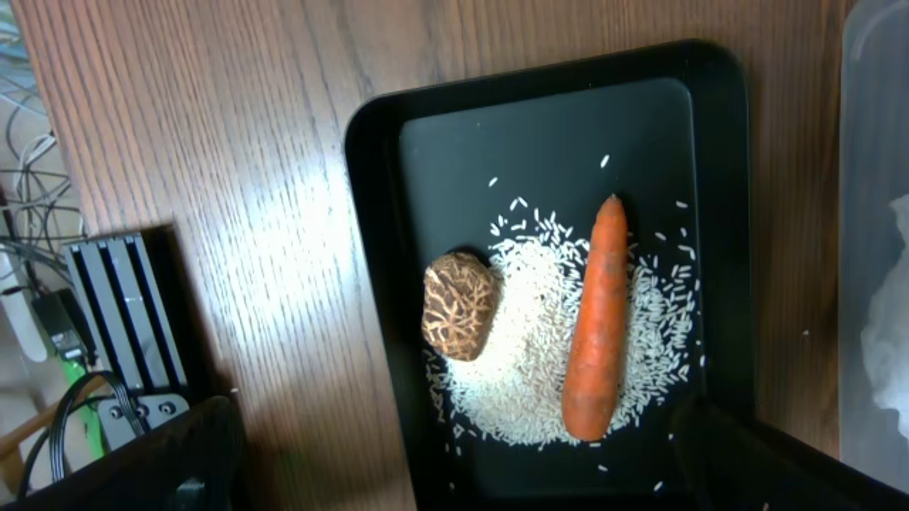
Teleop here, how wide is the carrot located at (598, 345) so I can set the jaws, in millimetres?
26
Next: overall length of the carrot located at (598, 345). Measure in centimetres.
13.7
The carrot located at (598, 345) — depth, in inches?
9.8
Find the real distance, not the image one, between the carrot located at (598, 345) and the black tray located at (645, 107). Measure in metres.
0.128
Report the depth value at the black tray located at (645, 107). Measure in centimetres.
23.9
